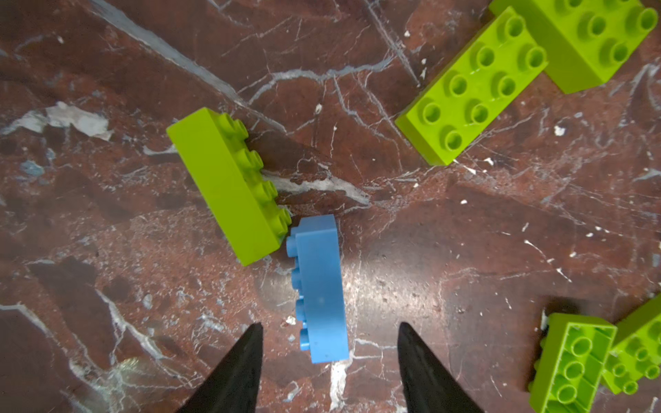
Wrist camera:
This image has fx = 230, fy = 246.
**Looking at the green lego located at (207, 136), how wide is it? Roughly is fine.**
32 mm

**Along the viewing direction, how far away is the blue lego located at (313, 245)? Roughly is fine.**
106 mm

**Tell me the distance from the viewpoint to the green brick located at (501, 61). Roughly is fine.**
107 mm

**Based on this photo, what's the distance between the green lego located at (207, 136) and the blue lego located at (313, 245)? Roughly is fine.**
63 mm

